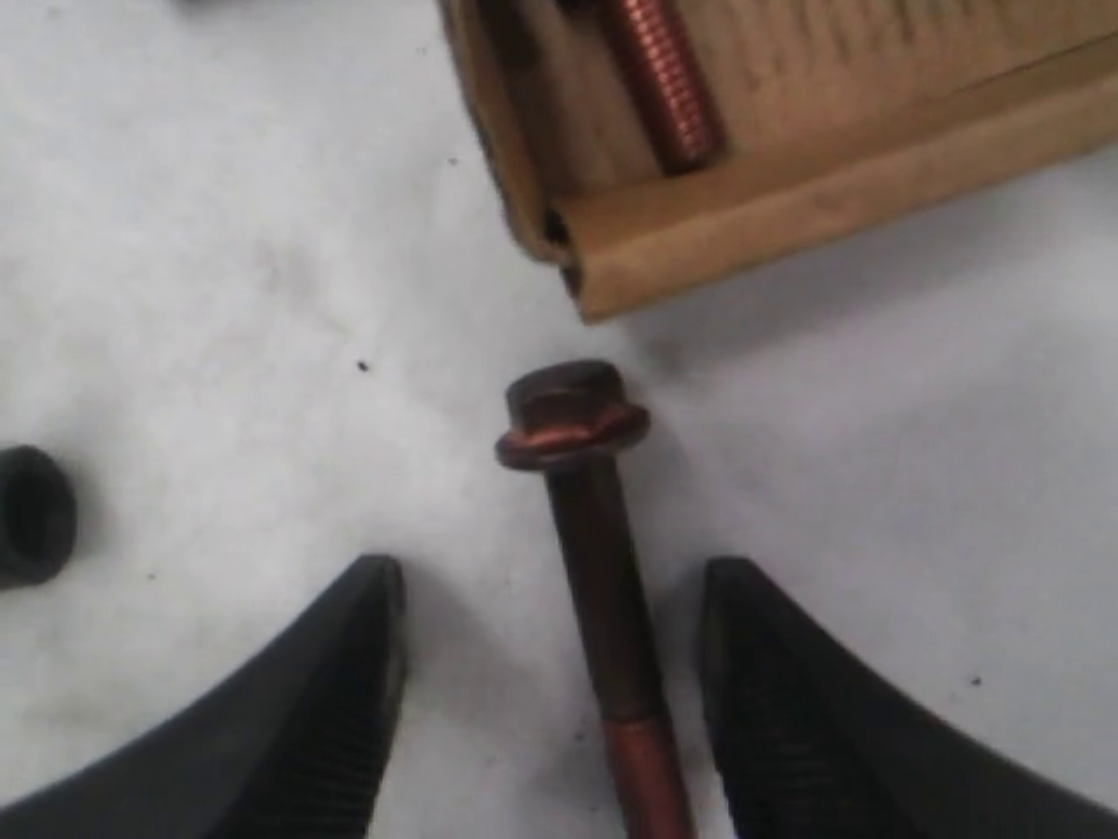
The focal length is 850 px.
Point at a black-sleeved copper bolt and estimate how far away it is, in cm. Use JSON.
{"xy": [572, 411], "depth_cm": 10.5}
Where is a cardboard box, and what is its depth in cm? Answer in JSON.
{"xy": [867, 109], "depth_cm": 11.3}
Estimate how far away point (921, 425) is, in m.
0.122
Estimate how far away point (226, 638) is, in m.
0.123
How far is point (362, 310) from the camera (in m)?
0.117
